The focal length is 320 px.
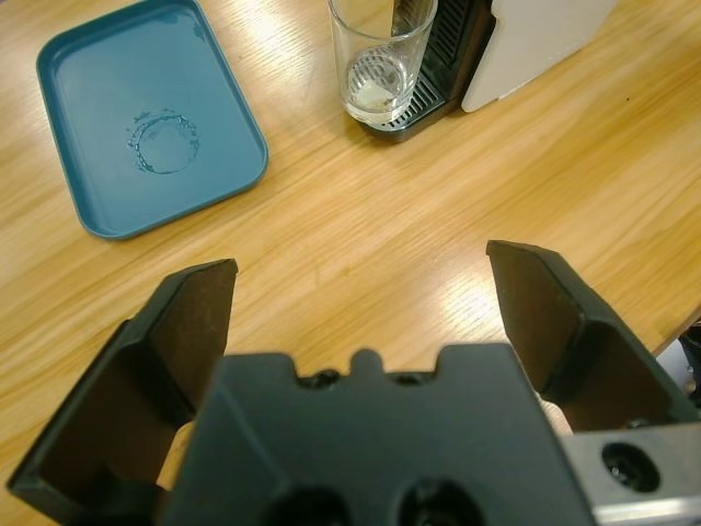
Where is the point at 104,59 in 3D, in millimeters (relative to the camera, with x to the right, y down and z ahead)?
(-251, -222, 314)

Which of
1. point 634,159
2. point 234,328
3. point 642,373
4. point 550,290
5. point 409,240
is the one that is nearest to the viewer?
point 642,373

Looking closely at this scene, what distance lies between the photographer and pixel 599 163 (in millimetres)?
314

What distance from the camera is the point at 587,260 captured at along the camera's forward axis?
294 millimetres

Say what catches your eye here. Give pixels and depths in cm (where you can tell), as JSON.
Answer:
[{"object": "clear glass cup", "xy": [382, 57]}, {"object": "teal tray", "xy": [148, 125], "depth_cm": 30.1}]

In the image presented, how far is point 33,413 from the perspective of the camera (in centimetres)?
25.0

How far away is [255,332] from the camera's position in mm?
270

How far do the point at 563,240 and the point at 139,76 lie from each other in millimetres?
431

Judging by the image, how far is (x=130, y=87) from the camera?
309 millimetres

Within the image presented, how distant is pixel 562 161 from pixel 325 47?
260mm

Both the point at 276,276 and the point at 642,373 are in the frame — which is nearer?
the point at 642,373

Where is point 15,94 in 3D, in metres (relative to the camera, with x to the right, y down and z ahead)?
(-0.339, -0.188, 0.304)

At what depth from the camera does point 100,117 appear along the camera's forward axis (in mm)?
301

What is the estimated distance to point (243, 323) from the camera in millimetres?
271

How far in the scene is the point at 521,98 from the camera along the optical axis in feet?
1.066

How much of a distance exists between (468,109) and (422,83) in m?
0.050

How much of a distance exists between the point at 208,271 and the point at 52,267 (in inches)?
10.84

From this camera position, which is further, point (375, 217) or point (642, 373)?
point (375, 217)
